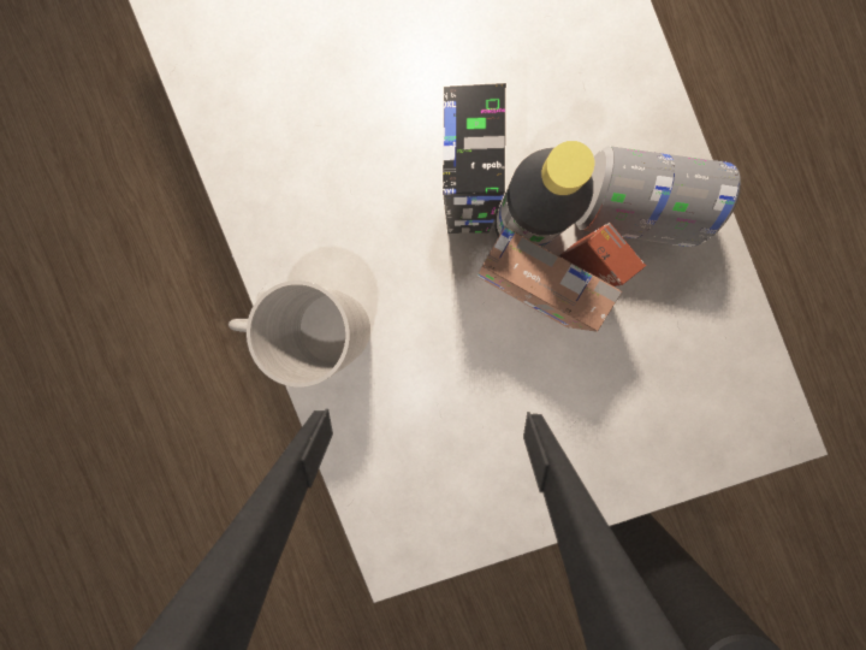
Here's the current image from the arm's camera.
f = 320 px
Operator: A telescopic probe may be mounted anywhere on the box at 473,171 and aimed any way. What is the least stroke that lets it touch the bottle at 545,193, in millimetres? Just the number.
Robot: 6
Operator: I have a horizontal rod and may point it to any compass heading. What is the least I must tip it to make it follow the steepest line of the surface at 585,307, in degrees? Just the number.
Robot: 0
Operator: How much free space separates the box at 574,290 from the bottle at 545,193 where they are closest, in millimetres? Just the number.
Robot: 3
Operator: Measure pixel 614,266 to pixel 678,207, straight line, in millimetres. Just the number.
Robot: 78
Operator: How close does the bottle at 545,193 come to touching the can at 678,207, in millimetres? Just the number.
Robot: 15
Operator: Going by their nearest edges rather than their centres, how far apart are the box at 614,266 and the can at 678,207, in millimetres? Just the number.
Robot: 6
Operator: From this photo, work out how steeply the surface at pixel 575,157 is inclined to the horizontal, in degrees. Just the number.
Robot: 0
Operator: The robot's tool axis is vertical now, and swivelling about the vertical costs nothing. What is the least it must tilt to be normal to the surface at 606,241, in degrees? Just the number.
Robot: 0
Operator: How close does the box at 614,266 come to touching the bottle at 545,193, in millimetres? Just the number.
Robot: 18
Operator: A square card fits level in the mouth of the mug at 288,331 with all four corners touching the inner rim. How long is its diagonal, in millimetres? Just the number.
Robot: 87
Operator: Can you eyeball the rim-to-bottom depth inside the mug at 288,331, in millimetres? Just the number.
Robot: 82
